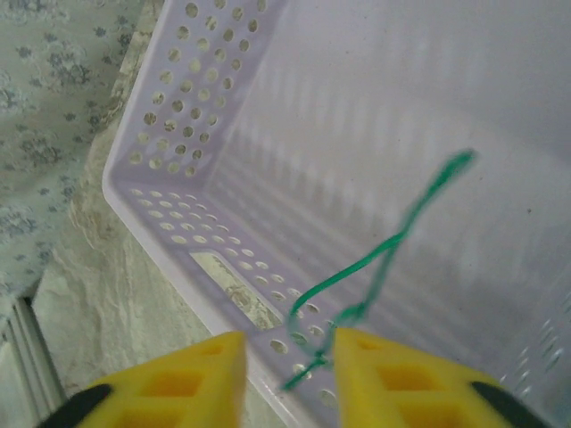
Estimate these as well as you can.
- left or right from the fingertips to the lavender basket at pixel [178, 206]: Left.
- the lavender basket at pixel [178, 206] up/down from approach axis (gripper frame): Down by 28 millimeters.
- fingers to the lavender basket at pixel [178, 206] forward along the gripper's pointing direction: 155 millimeters.
